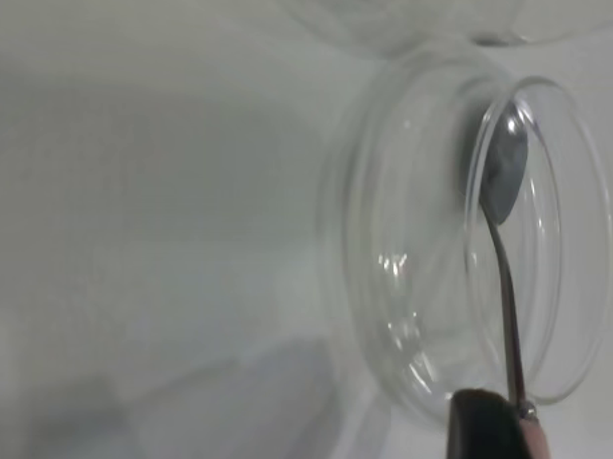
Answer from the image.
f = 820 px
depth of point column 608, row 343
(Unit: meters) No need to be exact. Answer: The camera is 0.29 meters from point column 608, row 343.
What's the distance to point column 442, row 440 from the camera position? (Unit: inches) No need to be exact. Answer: About 8 inches from the camera.
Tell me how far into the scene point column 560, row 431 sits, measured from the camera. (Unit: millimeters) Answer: Looks like 255 millimeters.
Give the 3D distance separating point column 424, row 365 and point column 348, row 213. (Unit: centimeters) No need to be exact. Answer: I'd say 5 centimeters.
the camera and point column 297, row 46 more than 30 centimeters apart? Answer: nope
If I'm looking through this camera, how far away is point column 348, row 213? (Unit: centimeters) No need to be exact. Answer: About 18 centimeters from the camera.
